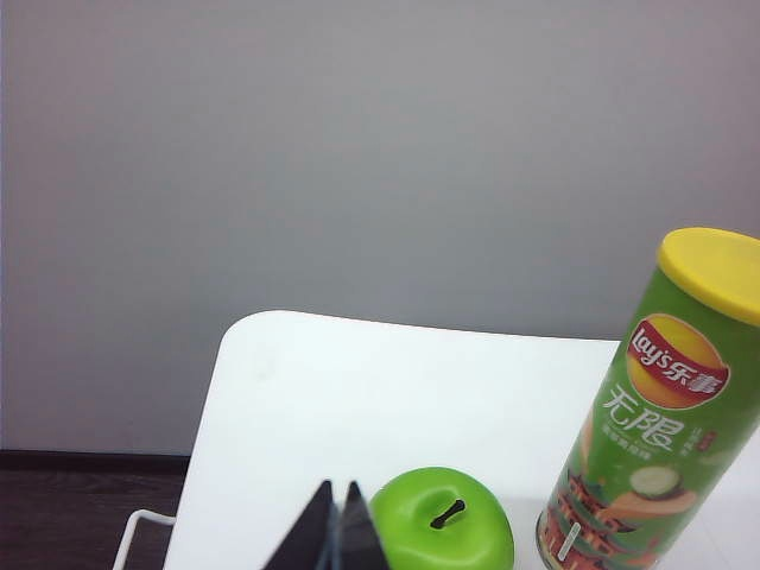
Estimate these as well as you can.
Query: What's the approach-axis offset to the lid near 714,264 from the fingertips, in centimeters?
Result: 13.8 cm
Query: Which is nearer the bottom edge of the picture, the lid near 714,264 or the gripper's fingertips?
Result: the gripper's fingertips
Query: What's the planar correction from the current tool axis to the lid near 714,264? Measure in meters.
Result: 0.143 m right, 0.022 m down
